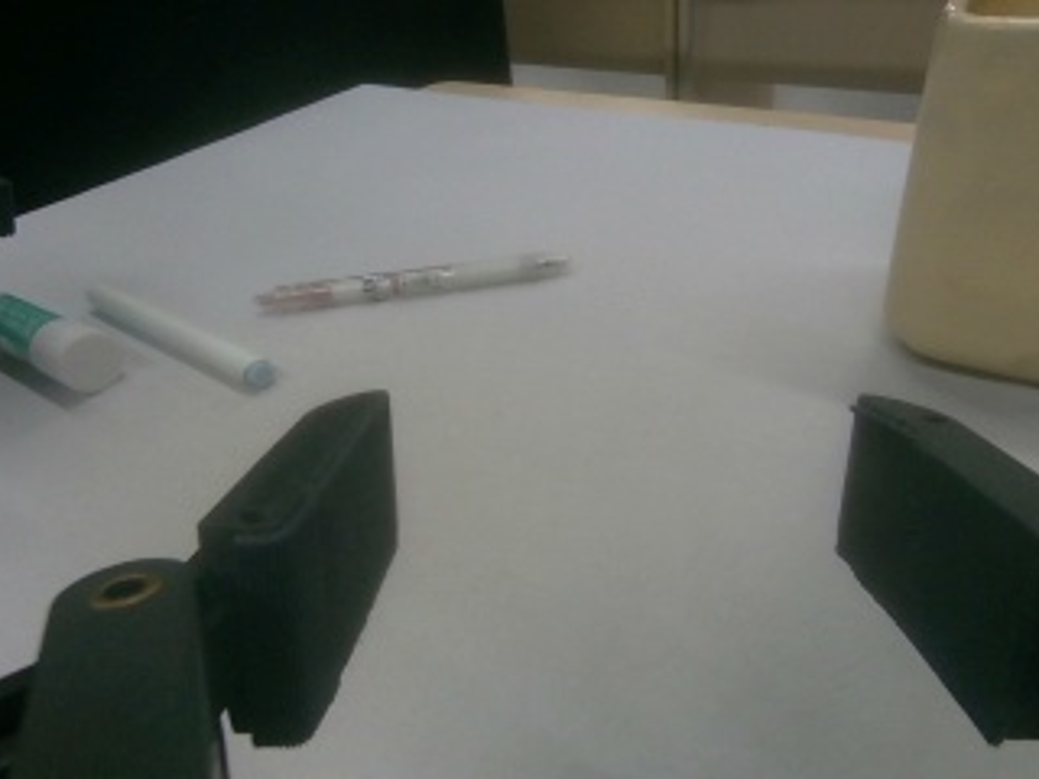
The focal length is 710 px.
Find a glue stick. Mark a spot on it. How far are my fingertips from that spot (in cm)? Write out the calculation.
Where the fingertips would meet: at (609, 430), depth ≈ 11.2 cm
Glue stick: at (66, 348), depth ≈ 28.2 cm
Ahead = object depth − fingertip depth = 28.2 − 11.2 = 17.0 cm
Right of the fingertips ≈ -20.5 cm
Down from the fingertips ≈ -2.3 cm
Total distance = √(ahead² + right² + down²) = √(17.0² + (-20.5)² + (-2.3)²) = 26.7 cm
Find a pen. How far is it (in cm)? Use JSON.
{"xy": [371, 287], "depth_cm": 32.8}
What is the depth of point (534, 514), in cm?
21.6
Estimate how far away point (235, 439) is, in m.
0.26
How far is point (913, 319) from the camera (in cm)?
24.6
